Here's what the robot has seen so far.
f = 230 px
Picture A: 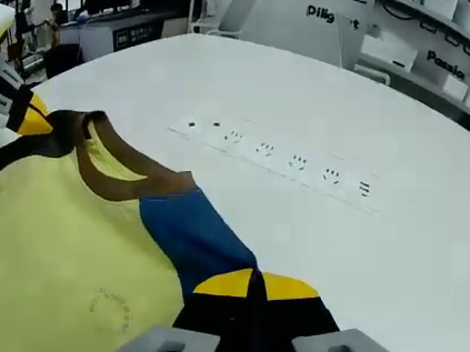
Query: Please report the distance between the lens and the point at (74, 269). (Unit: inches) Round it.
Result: It's roughly 5 inches from the lens.
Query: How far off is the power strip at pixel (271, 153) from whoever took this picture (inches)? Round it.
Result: Somewhere near 11 inches.
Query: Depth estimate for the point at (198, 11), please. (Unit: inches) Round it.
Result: Roughly 74 inches.
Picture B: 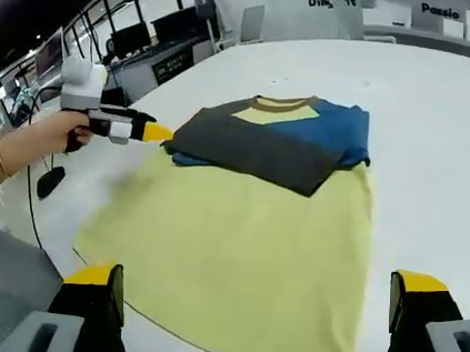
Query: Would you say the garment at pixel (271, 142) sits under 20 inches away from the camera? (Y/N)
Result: Y.
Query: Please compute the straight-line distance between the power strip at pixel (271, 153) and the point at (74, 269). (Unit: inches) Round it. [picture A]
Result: Just about 9 inches.
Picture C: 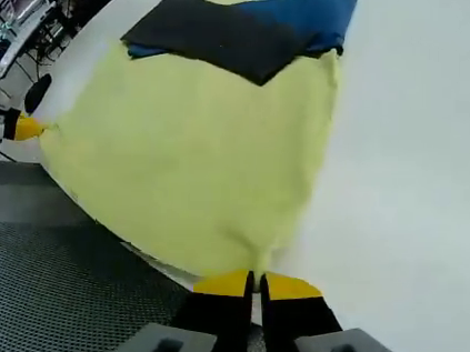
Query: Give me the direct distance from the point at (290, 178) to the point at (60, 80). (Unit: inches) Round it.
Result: Somewhere around 20 inches.
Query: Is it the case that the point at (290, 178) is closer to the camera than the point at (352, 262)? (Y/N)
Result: N.
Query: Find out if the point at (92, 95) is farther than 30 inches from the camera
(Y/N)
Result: N.
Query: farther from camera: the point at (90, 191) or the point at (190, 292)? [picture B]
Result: I'd go with the point at (90, 191).
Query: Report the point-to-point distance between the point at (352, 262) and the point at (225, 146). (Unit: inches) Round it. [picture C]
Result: Looks like 5 inches.
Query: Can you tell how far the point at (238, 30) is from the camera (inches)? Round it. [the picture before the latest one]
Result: Around 88 inches.
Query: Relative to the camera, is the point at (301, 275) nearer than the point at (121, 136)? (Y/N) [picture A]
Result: Y.
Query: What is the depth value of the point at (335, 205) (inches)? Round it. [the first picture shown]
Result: About 9 inches from the camera.
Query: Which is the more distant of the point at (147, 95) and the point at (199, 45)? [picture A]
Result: That would be the point at (199, 45).
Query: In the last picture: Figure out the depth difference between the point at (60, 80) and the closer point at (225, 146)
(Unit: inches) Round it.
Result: Around 7 inches, I think.
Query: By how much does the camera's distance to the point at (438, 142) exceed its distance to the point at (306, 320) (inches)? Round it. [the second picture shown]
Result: The gap is 4 inches.
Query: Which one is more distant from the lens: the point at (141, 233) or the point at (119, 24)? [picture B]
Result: The point at (119, 24) is the farther one.
